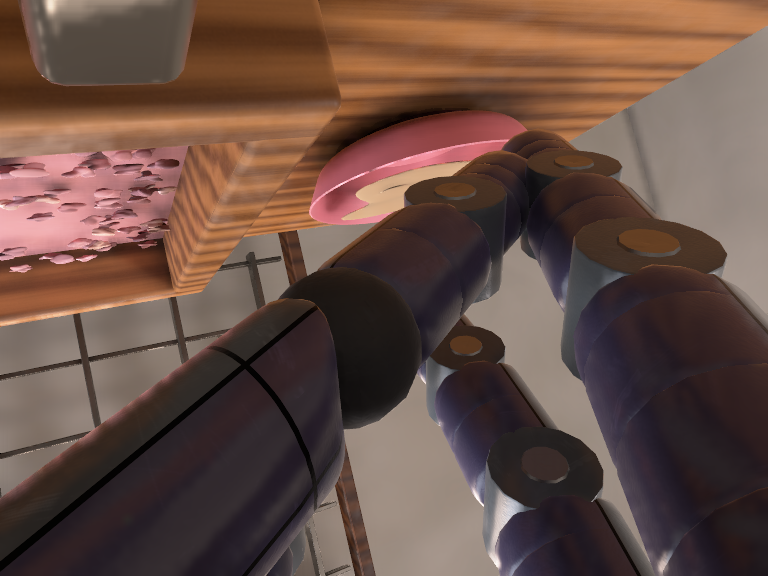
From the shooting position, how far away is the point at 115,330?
52.47 inches

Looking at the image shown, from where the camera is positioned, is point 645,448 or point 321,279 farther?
point 321,279

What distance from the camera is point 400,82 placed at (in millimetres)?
577

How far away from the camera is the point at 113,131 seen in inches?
12.31

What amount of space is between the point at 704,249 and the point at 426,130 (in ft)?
1.810

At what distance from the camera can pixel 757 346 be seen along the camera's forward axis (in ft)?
0.210

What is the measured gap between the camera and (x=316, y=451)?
0.064m

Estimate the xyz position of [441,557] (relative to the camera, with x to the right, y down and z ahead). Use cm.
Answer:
(15.0, 70.5, 155.2)

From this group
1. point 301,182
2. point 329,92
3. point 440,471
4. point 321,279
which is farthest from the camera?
point 440,471

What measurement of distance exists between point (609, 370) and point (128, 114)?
0.974ft

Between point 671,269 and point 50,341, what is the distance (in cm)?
142.1

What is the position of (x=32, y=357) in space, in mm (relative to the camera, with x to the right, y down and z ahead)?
(-745, 147, 1258)

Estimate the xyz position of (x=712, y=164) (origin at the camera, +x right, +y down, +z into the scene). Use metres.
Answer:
(1.052, -0.395, 1.901)

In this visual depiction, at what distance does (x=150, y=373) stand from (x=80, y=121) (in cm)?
115.1

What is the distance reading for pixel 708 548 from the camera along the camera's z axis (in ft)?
0.161

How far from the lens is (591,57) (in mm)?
628

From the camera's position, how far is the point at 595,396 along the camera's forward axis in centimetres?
7.5

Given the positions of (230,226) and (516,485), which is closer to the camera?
(516,485)

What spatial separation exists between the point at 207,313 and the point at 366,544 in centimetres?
64.2

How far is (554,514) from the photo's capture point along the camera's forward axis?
0.099 m

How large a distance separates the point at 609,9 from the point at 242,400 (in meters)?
0.577

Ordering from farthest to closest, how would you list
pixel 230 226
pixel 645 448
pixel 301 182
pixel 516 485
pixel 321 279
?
pixel 301 182, pixel 230 226, pixel 516 485, pixel 321 279, pixel 645 448

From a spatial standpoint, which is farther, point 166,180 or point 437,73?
point 166,180
